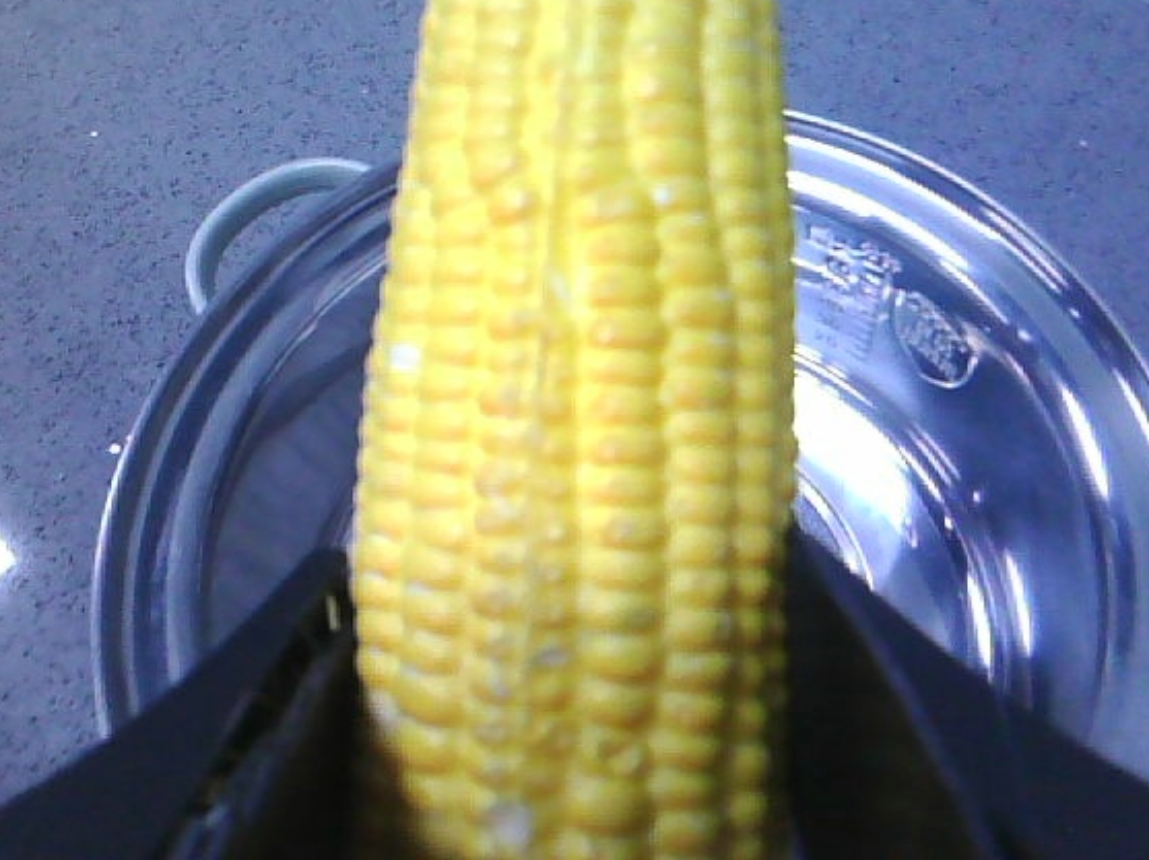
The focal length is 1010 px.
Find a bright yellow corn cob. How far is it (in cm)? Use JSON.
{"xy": [578, 448], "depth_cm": 9.2}
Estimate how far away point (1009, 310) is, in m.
0.244
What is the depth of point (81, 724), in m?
0.346
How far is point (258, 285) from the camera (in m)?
0.268
